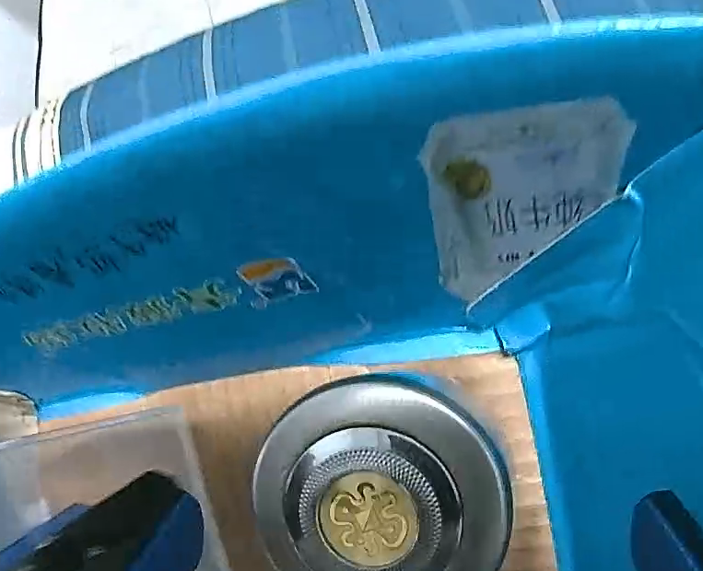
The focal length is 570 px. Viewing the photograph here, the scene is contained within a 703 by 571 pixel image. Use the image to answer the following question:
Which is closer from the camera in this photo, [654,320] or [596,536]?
[654,320]

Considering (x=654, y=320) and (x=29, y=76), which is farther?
(x=29, y=76)

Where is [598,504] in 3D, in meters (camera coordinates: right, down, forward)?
(0.071, 0.063, 0.144)

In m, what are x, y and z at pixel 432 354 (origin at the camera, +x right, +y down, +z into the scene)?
(0.026, 0.022, 0.179)

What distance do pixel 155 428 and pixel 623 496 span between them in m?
0.171

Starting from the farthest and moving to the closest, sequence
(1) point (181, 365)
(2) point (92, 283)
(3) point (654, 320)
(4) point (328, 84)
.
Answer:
(1) point (181, 365) → (2) point (92, 283) → (3) point (654, 320) → (4) point (328, 84)

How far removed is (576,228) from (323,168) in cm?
5.9

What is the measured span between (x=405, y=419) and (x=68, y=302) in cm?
9.7

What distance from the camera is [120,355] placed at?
182 mm

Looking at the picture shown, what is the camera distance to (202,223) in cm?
11.7

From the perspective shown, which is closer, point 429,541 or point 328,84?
point 328,84

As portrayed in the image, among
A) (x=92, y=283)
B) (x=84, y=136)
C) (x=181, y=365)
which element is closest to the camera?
(x=92, y=283)

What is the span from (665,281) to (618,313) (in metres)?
0.020

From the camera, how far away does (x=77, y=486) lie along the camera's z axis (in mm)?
221

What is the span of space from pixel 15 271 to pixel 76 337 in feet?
0.148

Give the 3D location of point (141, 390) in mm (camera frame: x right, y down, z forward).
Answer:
(-84, 40, 211)

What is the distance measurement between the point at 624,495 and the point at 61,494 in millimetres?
230

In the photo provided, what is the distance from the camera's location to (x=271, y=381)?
0.200 m

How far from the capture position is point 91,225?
0.114 m

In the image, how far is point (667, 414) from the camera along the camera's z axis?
11.2 cm

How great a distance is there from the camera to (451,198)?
112 millimetres

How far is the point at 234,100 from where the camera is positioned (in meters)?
0.089

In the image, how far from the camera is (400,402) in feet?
0.431
